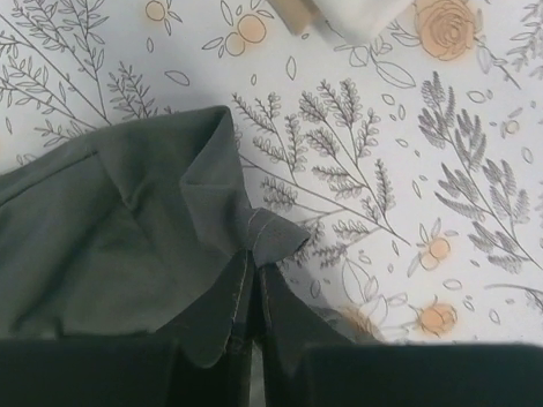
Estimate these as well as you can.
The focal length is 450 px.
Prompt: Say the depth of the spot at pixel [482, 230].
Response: Somewhere near 0.228 m.

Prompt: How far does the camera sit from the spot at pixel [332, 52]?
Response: Roughly 0.205 m from the viewpoint.

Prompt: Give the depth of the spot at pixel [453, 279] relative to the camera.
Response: Depth: 0.232 m.

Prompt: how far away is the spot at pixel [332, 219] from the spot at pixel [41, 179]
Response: Approximately 0.134 m.

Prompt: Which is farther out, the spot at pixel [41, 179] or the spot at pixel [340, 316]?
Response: The spot at pixel [340, 316].

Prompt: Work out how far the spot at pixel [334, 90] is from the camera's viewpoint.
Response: The spot at pixel [334, 90] sits about 0.208 m away.

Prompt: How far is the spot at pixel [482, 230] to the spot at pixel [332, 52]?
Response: Close to 0.115 m.

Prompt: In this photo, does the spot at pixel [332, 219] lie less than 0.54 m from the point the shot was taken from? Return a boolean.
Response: true

